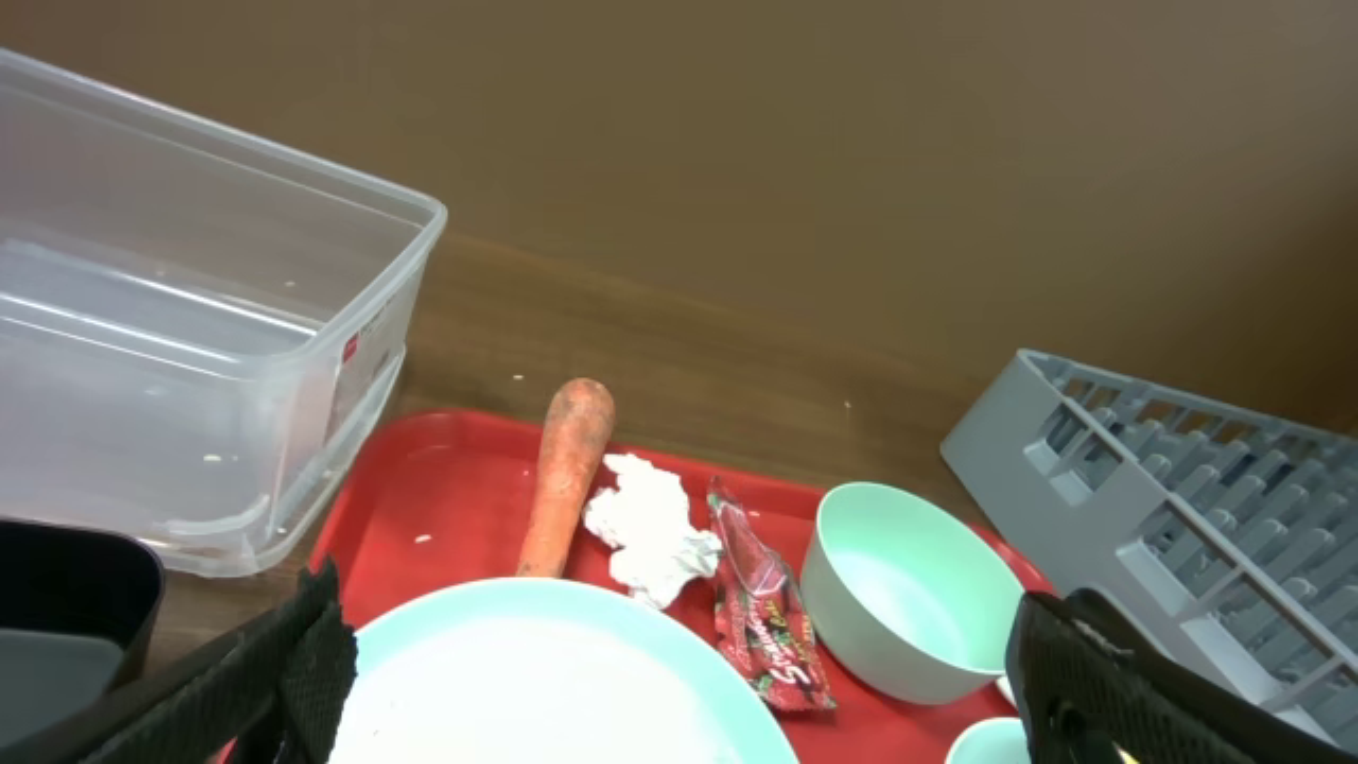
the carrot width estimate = 0.025 m
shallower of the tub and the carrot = The tub
